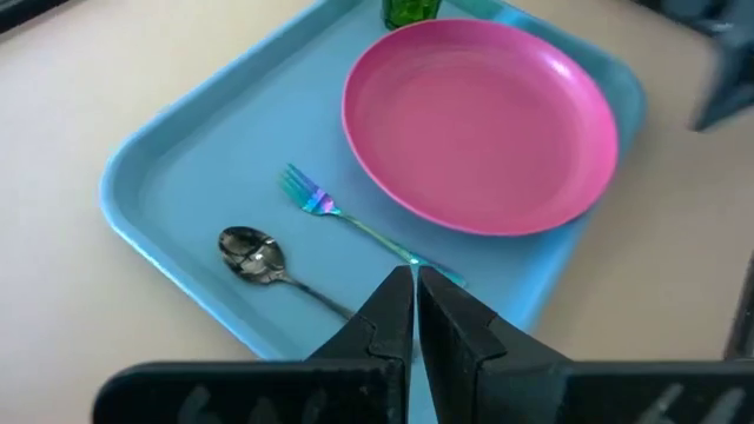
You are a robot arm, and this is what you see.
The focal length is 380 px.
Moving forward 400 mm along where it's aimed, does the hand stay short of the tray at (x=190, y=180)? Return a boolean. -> False
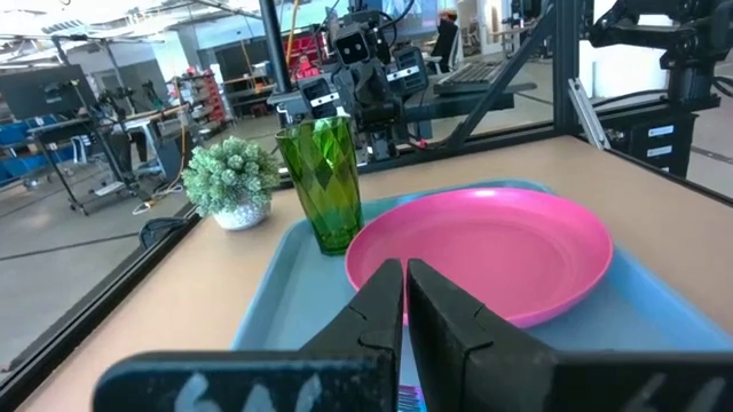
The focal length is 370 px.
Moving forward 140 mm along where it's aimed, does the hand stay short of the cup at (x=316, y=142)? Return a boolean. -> True
